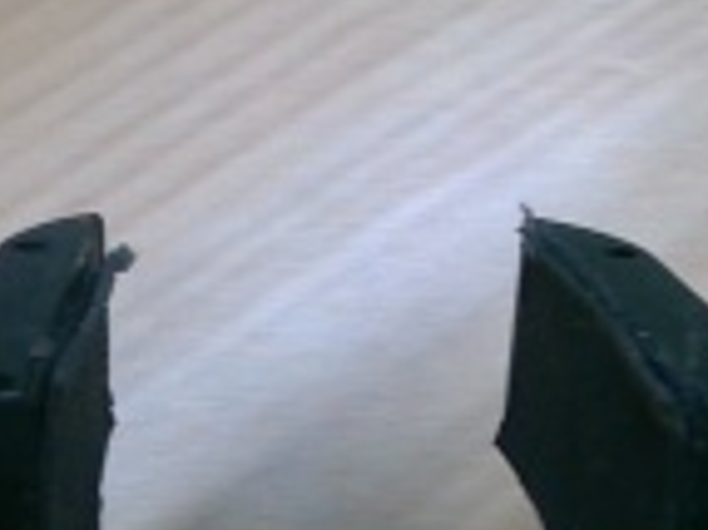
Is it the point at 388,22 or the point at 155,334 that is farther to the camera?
the point at 388,22

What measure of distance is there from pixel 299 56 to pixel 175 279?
0.136ft

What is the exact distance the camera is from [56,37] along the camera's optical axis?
15.8cm

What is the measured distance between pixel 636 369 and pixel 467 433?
2.00 inches

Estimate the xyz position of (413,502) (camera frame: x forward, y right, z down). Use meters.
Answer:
(0.125, 0.006, 0.027)

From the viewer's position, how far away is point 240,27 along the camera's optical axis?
16.1 centimetres

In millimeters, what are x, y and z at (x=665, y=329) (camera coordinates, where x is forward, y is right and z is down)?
(84, 23, 5)

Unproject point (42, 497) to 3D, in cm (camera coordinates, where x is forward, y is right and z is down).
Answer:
(7.3, -2.2, 1.6)

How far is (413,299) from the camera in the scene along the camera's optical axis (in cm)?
13.9

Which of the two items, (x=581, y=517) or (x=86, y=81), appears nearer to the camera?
(x=581, y=517)

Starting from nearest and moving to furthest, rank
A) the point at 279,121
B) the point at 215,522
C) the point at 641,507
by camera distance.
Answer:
the point at 641,507 < the point at 215,522 < the point at 279,121

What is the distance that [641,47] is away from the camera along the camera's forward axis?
163 mm

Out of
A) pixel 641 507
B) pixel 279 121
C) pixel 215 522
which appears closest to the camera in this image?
pixel 641 507

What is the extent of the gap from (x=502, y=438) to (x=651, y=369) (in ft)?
0.16

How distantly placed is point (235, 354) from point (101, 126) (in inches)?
1.62

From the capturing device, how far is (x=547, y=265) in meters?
0.10

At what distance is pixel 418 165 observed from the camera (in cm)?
14.9

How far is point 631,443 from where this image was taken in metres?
0.08

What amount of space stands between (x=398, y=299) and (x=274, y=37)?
0.05 meters

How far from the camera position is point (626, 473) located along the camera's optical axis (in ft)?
0.27

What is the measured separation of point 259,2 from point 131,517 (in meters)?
0.08

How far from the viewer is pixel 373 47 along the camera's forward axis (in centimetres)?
16.0

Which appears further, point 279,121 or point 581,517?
point 279,121
